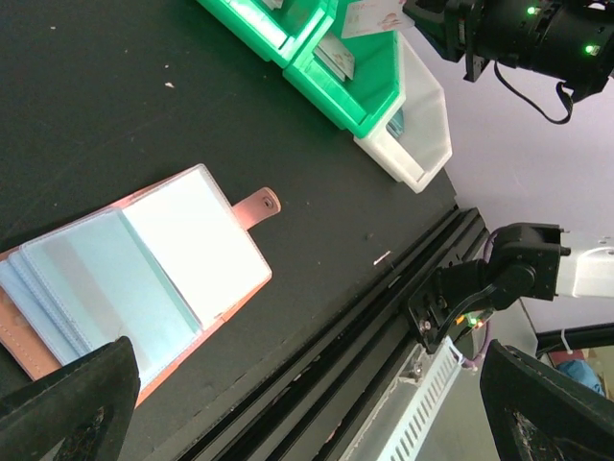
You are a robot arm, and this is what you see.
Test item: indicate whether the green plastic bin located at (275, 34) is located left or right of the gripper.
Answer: Easy: left.
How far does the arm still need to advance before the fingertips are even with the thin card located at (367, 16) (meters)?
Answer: Around 0.420 m to go.
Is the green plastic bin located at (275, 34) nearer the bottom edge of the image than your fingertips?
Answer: Nope.
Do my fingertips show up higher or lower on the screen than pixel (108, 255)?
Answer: In the 2D image, the fingertips appear lower than pixel (108, 255).
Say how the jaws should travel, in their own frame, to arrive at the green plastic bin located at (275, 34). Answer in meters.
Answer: Move the gripper 0.036 m to the left, 0.088 m up and 0.329 m forward.
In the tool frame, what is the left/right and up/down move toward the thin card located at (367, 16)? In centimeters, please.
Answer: The sideways and vertical offset from the gripper's axis to the thin card located at (367, 16) is 6.2 cm to the right and 11.0 cm up.
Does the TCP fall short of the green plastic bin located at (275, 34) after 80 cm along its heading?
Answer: nope
